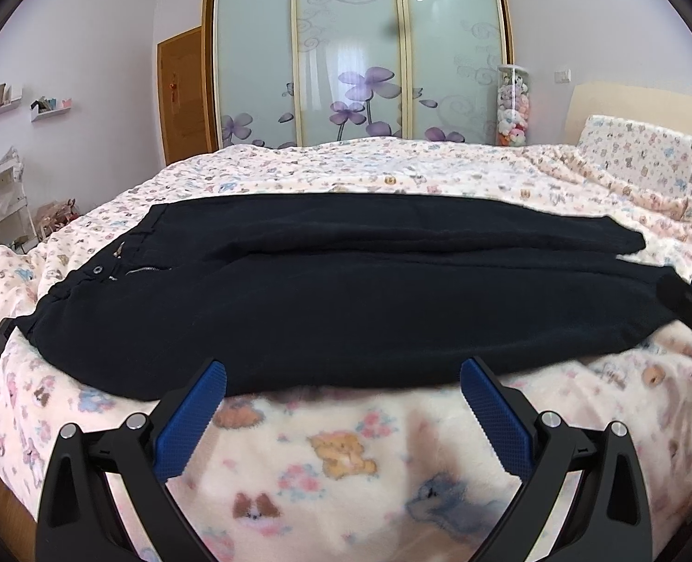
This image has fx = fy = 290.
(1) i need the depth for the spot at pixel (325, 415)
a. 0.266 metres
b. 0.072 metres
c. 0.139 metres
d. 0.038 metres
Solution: c.
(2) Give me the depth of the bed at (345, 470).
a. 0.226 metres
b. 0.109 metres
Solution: b.
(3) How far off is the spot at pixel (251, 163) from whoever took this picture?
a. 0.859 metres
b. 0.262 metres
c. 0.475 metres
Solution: a.
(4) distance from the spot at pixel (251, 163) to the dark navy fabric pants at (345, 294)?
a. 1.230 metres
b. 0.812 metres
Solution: b.
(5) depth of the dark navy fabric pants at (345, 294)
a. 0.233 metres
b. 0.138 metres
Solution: a.
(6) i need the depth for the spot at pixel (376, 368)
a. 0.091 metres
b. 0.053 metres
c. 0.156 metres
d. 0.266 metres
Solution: c.
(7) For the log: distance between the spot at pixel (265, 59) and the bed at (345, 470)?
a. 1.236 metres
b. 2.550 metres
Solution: b.
